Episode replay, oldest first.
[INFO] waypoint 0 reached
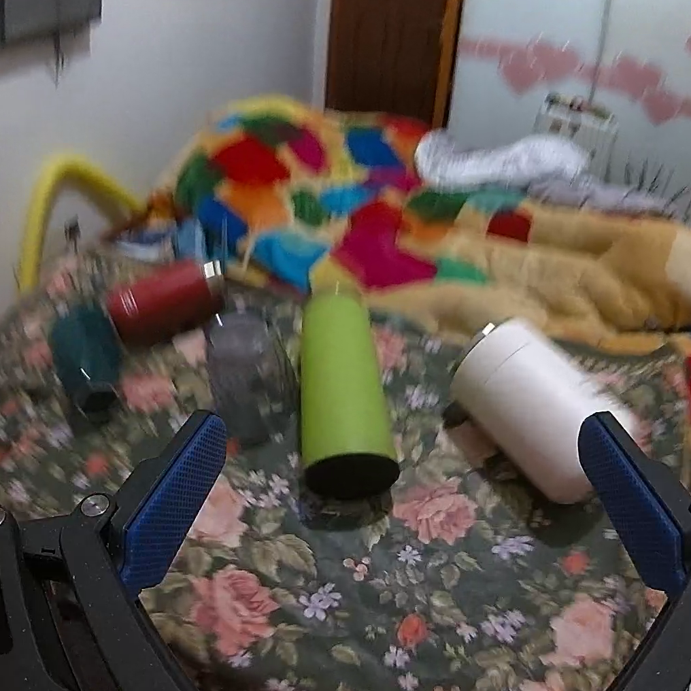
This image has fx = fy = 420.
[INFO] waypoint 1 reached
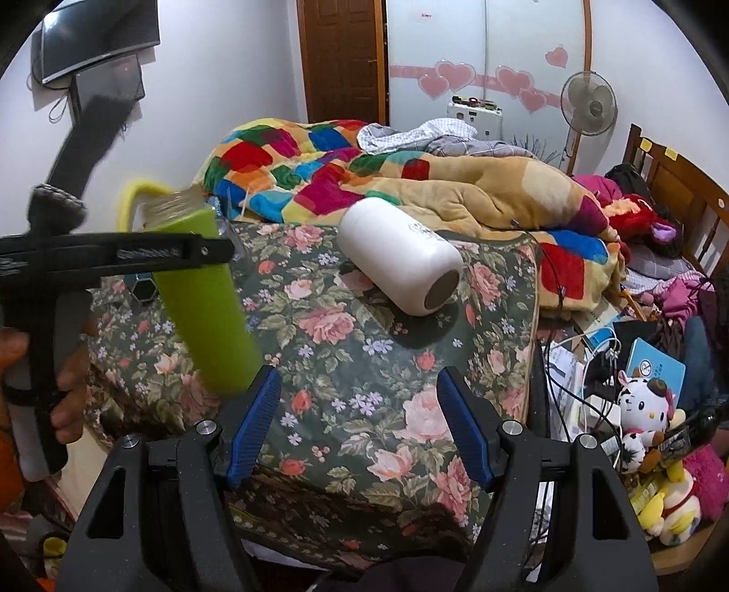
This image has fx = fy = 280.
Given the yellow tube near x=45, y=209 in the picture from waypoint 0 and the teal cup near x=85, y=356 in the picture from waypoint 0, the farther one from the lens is the yellow tube.
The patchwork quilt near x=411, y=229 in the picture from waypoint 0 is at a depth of 29.8 inches.
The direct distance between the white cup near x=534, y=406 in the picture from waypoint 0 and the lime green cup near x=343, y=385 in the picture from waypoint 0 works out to 5.2 inches.
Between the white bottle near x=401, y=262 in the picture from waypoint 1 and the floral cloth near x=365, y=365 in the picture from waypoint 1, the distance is 4.0 inches.
